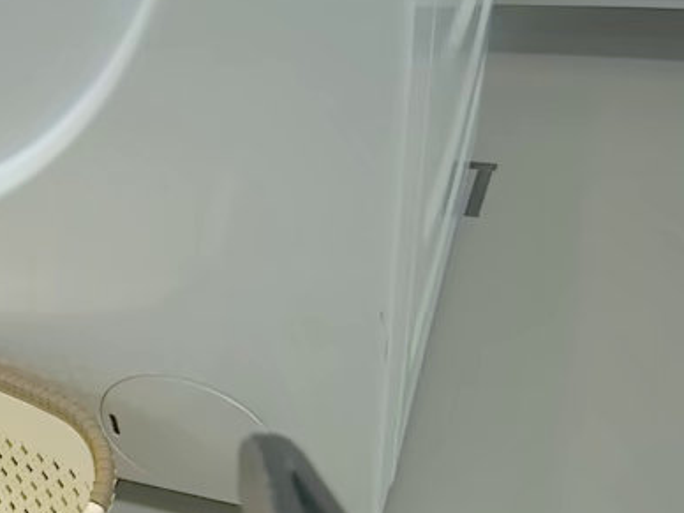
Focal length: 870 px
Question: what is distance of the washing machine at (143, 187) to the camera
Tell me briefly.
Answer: In camera coordinates, the washing machine at (143, 187) has a depth of 403 millimeters.

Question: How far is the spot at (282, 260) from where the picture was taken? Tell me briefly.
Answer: Seen from the camera, the spot at (282, 260) lies at a depth of 416 millimeters.

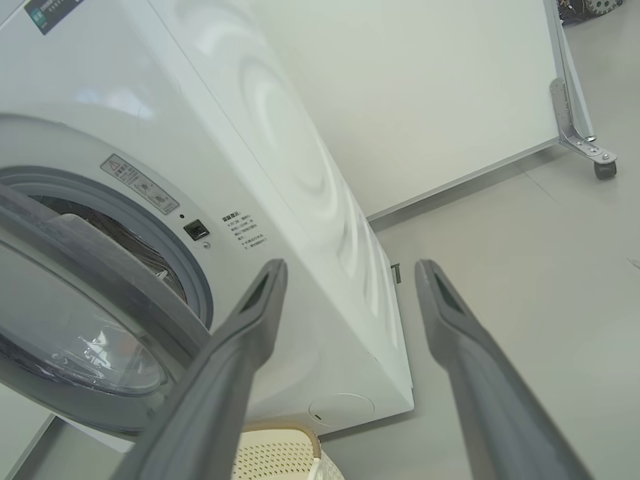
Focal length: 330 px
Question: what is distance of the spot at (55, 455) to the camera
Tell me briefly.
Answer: In camera coordinates, the spot at (55, 455) has a depth of 1002 millimeters.

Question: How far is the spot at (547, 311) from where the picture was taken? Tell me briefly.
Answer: Seen from the camera, the spot at (547, 311) lies at a depth of 574 millimeters.

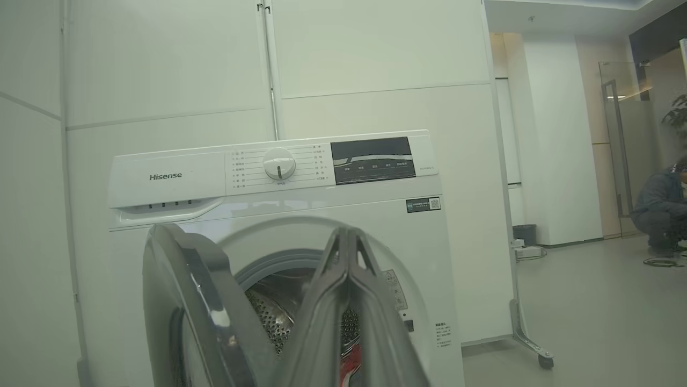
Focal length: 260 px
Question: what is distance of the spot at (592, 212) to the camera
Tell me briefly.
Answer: In camera coordinates, the spot at (592, 212) has a depth of 2863 millimeters.

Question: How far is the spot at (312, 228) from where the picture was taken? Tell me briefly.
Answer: Seen from the camera, the spot at (312, 228) lies at a depth of 462 millimeters.

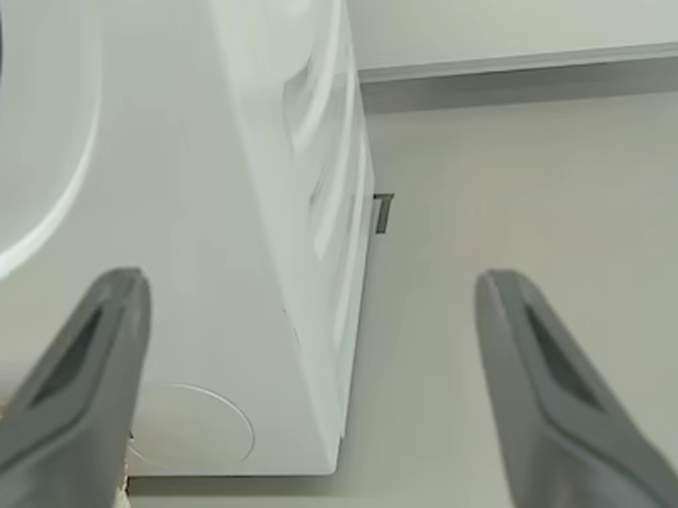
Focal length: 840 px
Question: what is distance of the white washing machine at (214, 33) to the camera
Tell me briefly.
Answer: In camera coordinates, the white washing machine at (214, 33) has a depth of 442 millimeters.

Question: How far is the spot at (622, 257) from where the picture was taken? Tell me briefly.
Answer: Seen from the camera, the spot at (622, 257) lies at a depth of 870 millimeters.

